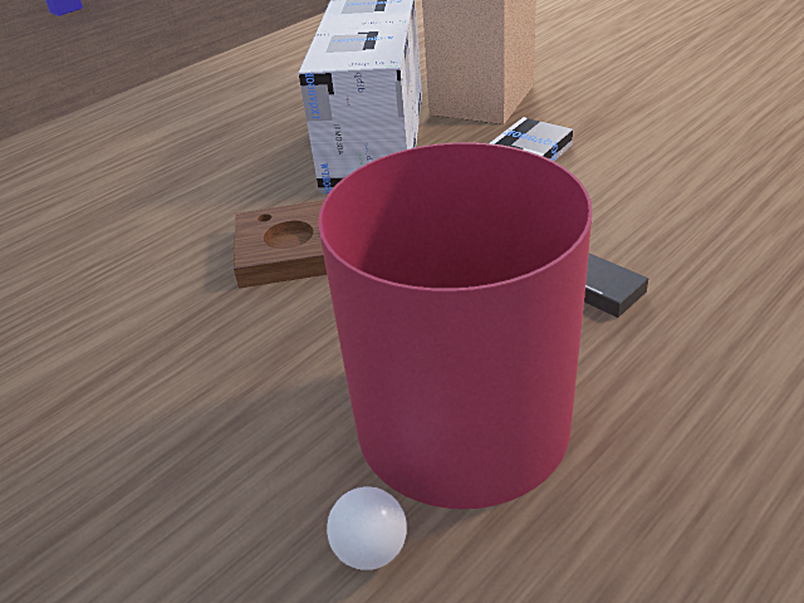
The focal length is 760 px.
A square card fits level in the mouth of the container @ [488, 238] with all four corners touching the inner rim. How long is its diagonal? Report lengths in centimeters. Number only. 13.6
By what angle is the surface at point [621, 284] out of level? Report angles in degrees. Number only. 0
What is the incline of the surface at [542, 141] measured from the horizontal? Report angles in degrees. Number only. 0
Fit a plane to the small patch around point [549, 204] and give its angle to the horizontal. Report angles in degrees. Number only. 90
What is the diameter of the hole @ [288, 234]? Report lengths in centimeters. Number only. 4.3
